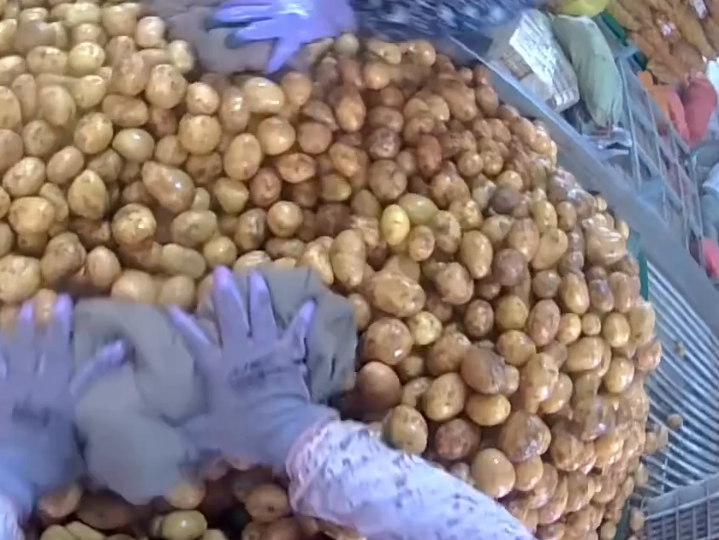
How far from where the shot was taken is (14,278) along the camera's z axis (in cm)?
38.8

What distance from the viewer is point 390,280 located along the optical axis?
1.642 feet

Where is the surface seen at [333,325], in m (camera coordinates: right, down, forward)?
(-0.023, 0.049, 0.468)

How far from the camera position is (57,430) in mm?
341

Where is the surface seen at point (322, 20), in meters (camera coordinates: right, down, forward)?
(-0.030, -0.293, 0.574)

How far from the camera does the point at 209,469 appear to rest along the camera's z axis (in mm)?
425

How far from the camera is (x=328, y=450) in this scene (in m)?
0.374

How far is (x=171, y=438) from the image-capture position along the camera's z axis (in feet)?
1.273

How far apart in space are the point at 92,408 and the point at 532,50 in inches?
70.04

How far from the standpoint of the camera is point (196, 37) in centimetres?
54.3

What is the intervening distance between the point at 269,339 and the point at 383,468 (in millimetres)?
148

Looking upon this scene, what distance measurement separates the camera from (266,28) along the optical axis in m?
0.548

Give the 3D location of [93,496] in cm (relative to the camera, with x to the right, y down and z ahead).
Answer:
(-23.6, 21.6, 41.2)

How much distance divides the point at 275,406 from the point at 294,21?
1.404 feet

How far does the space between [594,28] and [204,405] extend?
2.790 meters

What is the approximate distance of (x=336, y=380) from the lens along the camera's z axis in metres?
0.465
